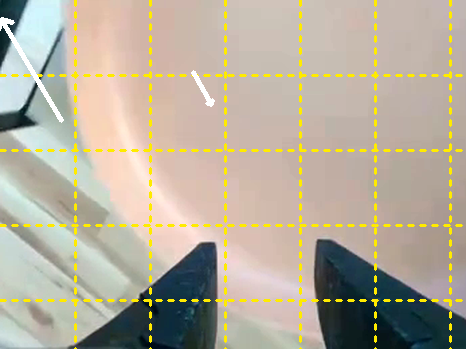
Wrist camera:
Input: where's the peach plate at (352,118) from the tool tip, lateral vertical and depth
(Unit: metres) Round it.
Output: 0.04 to the right; 0.02 up; 0.06 forward
